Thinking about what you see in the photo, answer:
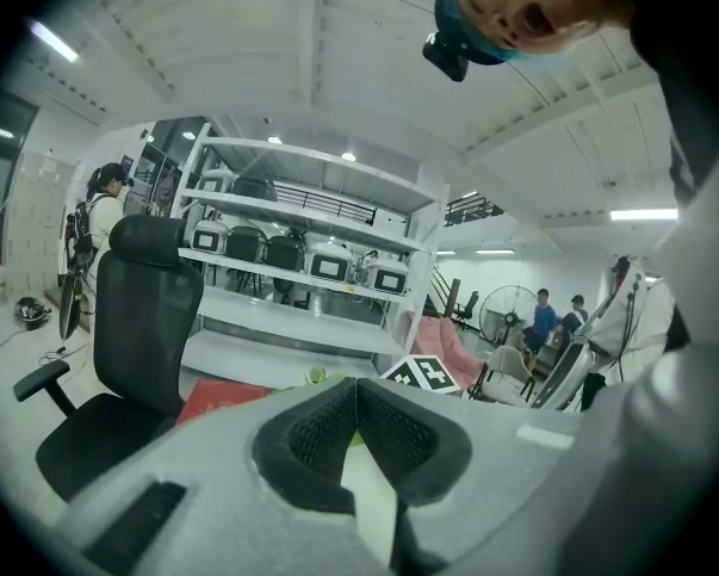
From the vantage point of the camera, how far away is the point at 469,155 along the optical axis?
1.715m

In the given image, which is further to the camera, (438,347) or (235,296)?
(438,347)

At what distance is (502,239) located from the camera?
3.846 meters

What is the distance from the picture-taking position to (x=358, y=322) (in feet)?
6.064

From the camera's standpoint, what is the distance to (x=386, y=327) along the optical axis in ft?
6.074

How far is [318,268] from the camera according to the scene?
1.162 meters

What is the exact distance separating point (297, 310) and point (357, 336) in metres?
0.656

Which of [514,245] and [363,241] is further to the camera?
[514,245]

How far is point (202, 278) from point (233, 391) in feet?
1.174

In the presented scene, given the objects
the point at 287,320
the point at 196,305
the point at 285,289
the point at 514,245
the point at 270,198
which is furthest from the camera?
the point at 514,245

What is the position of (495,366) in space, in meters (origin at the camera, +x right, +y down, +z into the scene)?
(1.363, 0.782, 1.468)

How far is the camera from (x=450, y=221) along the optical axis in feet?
18.270

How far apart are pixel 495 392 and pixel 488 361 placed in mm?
301

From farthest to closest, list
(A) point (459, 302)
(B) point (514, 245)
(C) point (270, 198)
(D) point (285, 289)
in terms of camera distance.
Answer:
(A) point (459, 302) → (B) point (514, 245) → (D) point (285, 289) → (C) point (270, 198)

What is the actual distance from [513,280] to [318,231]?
494.7 centimetres

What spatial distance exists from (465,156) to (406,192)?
1363 mm

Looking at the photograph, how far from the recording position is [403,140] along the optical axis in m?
1.693

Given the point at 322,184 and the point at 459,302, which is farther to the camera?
the point at 459,302

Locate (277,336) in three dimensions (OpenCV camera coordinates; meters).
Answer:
(-0.877, 0.523, 1.775)

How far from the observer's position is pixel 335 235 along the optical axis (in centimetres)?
162.7

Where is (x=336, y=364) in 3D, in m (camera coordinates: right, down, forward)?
(-0.230, 0.783, 1.743)

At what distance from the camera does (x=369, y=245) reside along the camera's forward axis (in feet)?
5.717

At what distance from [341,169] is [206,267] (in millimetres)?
1560
